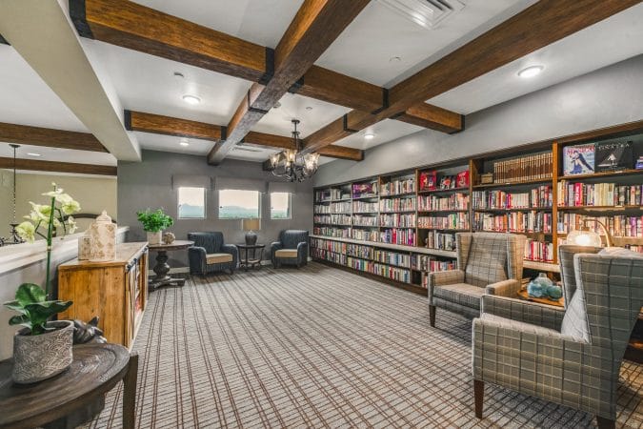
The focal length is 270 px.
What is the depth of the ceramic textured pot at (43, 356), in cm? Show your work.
Edges: (48, 322), (48, 378)
Actual span ≈ 21.5 cm
Apparent span = 378 - 322 = 56 px
Depth = focal length · actual span / apparent span = 270 · 21.5 / 56 = 103.7 cm
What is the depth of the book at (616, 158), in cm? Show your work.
Edges: (595, 157), (633, 156)
Actual span ≈ 36.2 cm
Apparent span = √((633 - 595)² + (157 - 156)²) = 38 px
Depth = focal length · actual span / apparent span = 270 · 36.2 / 38 = 257.2 cm
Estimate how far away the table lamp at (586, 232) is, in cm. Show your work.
Edges: (566, 239), (612, 242)
Actual span ≈ 37.9 cm
Apparent span = √((612 - 566)² + (242 - 239)²) = 46 px
Depth = focal length · actual span / apparent span = 270 · 37.9 / 46 = 222.5 cm
